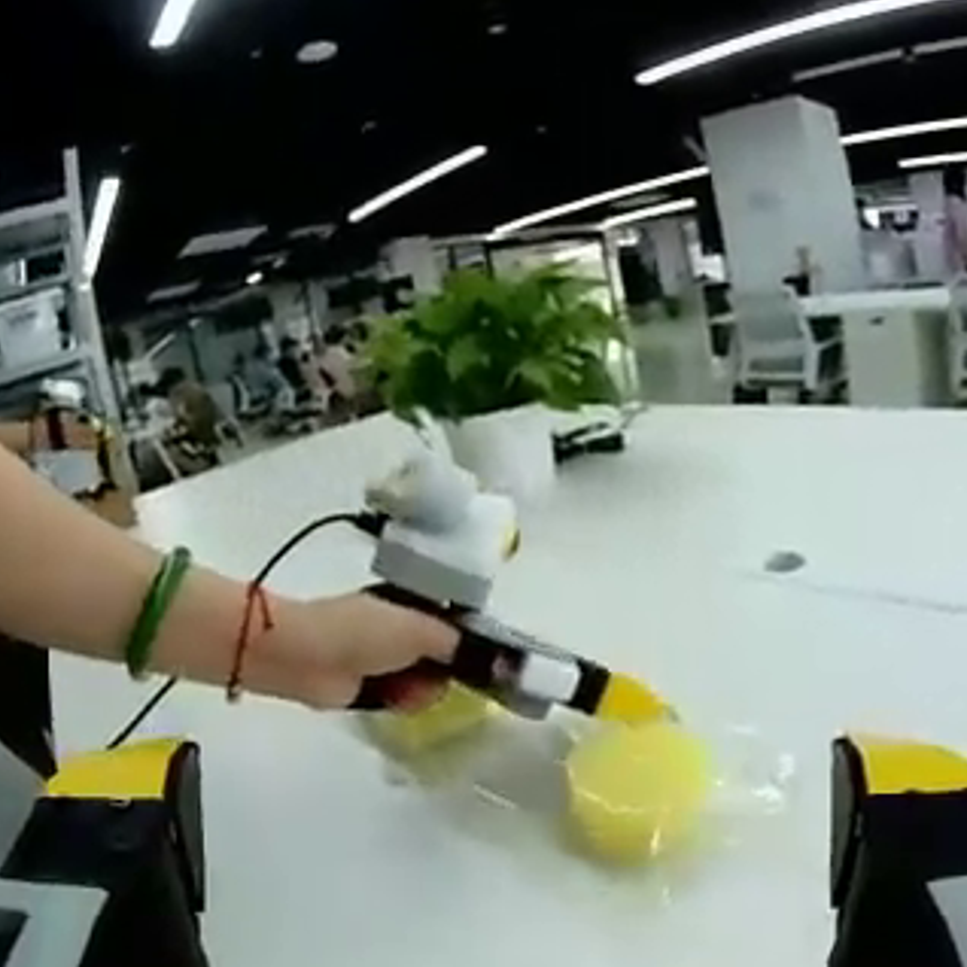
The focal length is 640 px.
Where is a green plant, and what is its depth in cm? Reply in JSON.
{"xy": [494, 342], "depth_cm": 81.2}
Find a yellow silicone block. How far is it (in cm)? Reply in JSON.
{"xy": [643, 779], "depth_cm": 27.9}
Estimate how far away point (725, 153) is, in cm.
484.8
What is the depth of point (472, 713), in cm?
40.9
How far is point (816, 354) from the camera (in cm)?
301.1
